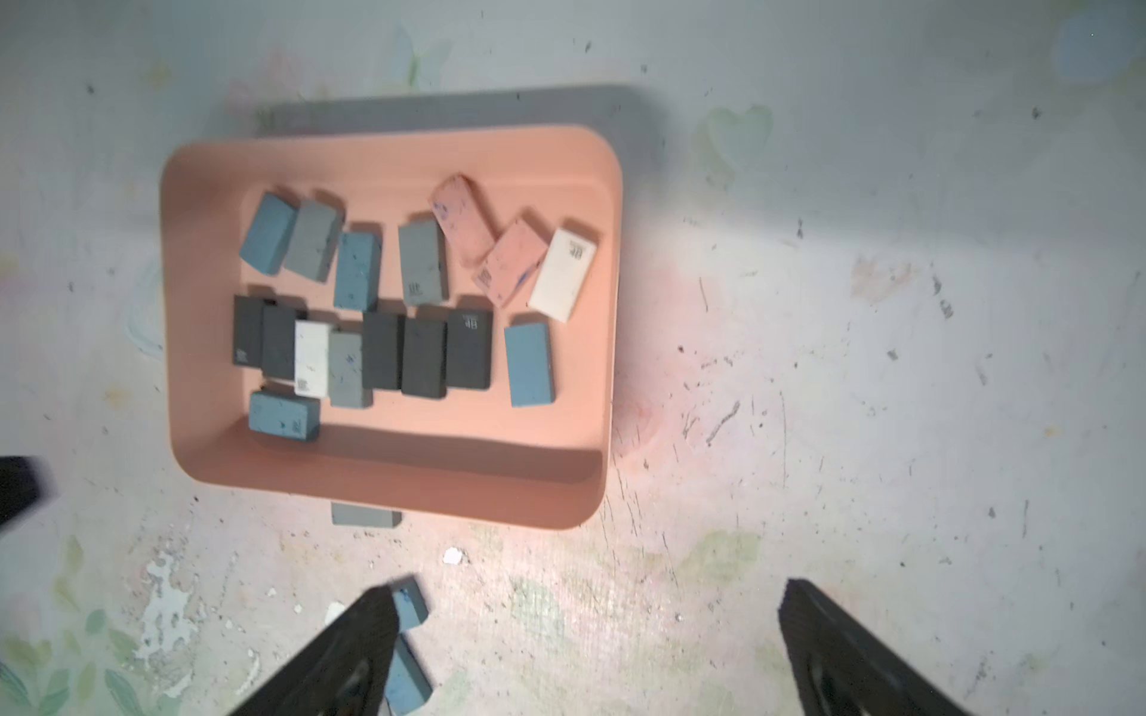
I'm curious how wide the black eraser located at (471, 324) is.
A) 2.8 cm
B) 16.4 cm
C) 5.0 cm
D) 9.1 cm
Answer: A) 2.8 cm
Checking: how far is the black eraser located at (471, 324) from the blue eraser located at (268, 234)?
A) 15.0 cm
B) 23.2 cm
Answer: A) 15.0 cm
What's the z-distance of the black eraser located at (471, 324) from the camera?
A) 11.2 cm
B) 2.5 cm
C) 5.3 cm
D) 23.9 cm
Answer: D) 23.9 cm
